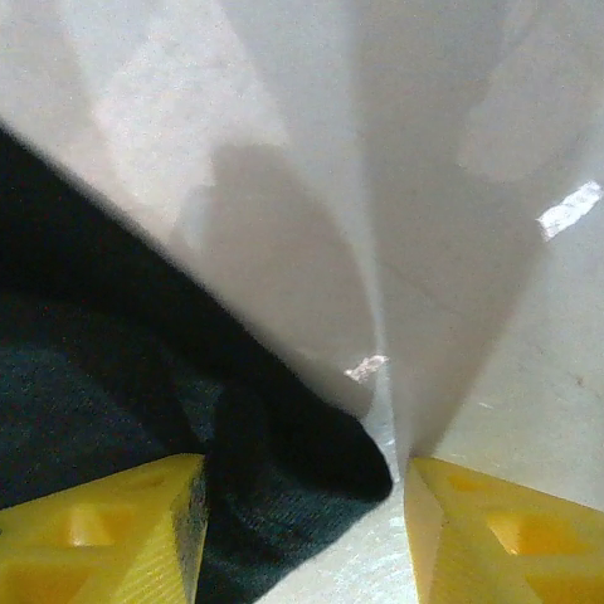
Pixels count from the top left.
the cloth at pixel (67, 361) separation from fingertips: 0.05 meters
